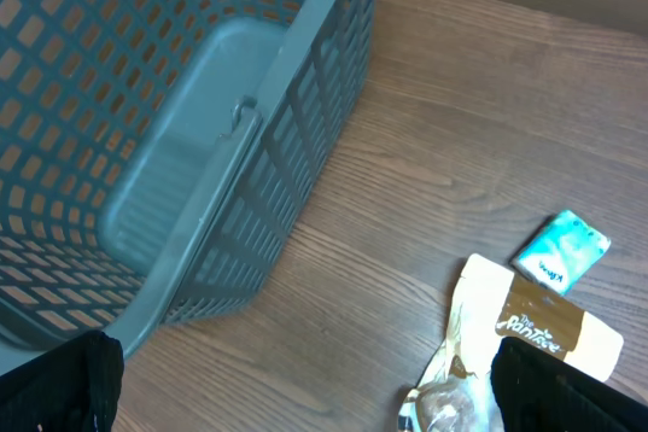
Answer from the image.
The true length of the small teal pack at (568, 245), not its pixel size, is 3.0 inches.
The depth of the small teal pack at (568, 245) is 14.8 inches.
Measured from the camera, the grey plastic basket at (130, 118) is 18.6 inches away.
